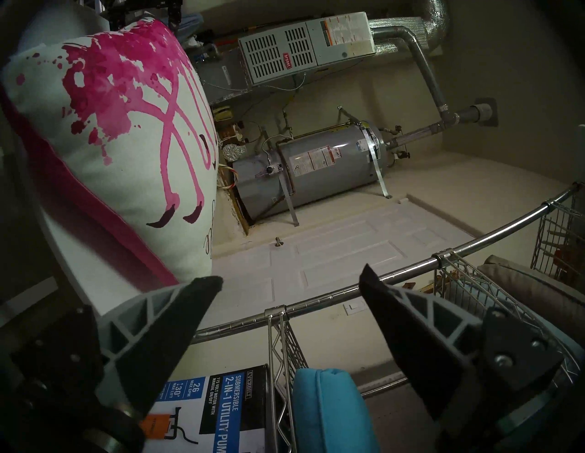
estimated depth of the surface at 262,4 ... 146 cm
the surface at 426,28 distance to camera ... 166 cm
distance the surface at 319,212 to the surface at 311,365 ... 141 cm
